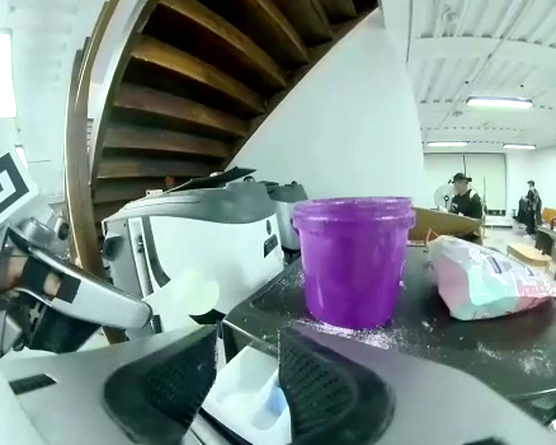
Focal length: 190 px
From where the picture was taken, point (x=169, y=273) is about 49.2 centimeters away.
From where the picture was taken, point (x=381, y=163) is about 142.8 centimeters away.
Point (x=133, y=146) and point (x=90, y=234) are 68.8 centimeters apart.
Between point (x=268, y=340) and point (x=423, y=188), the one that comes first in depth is point (x=268, y=340).
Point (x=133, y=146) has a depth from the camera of 100.7 centimeters.
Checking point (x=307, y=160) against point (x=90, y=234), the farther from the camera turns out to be point (x=307, y=160).
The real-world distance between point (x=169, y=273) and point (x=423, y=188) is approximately 180.0 centimeters.
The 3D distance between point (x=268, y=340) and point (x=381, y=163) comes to 158.4 centimeters.
